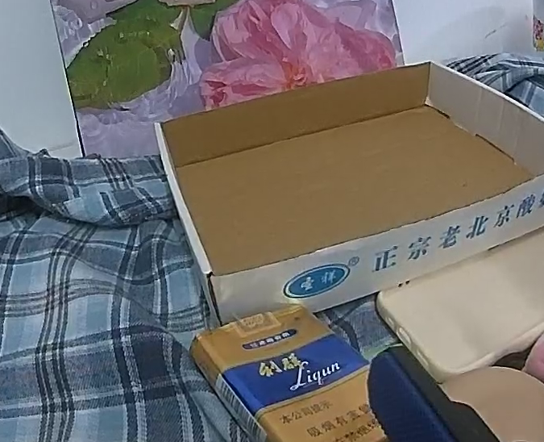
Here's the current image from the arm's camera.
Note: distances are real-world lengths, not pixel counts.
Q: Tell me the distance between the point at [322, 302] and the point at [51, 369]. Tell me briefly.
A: Best guess: 5 in.
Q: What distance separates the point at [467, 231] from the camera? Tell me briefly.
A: Somewhere near 10 in.
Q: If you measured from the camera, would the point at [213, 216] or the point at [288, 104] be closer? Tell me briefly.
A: I'd say the point at [213, 216].
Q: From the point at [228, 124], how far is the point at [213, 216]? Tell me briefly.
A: My estimate is 4 in.
